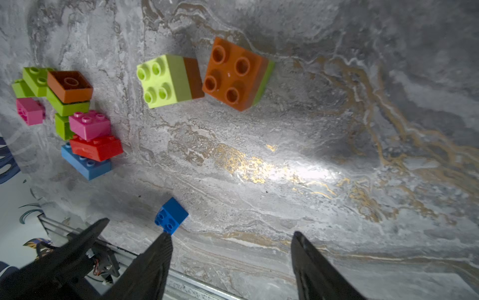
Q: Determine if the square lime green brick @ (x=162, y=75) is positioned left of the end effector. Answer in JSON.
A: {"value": true}
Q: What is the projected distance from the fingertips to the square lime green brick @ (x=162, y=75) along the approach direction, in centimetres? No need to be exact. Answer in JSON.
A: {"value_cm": 7}
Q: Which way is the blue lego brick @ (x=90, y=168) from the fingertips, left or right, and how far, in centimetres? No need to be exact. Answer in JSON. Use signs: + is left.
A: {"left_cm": 20}
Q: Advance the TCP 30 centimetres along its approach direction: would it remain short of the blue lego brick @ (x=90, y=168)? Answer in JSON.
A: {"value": false}
